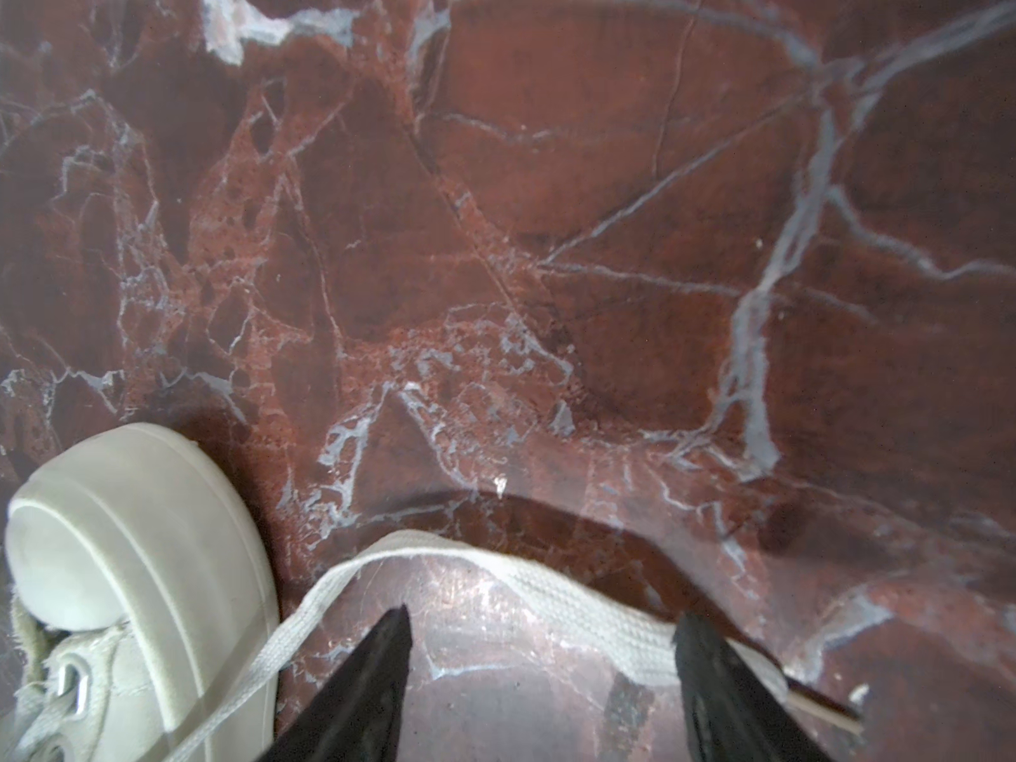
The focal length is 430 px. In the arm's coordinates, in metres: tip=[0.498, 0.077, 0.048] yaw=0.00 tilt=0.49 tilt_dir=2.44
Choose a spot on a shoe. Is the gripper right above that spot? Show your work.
Shoe: pixel (143, 607)
Spot straight below the gripper: (577, 549)
Offset right in the picture ≈ -0.134 m
Offset up in the picture ≈ -0.025 m
Picture right, in the arm's axes = (cos(yaw), sin(yaw)) = (cos(0.00), sin(0.00)) = (1.000, 0.000)
Picture up, in the arm's axes = (-sin(yaw), cos(yaw)) = (0.000, 1.000)
Move = offset right · picture right + offset up · picture up = -0.134 · (1.000, 0.000) + (-0.025) · (0.000, 1.000) = (-0.134, -0.025) m
Goal = tip + move = (0.498, 0.077) + (-0.134, -0.025) = (0.364, 0.052) m
Length of the move = √((-0.134)² + (-0.025)²) = 0.136 m
Lined up (within 0.02 m)? 0.136 ≥ 0.02, so no
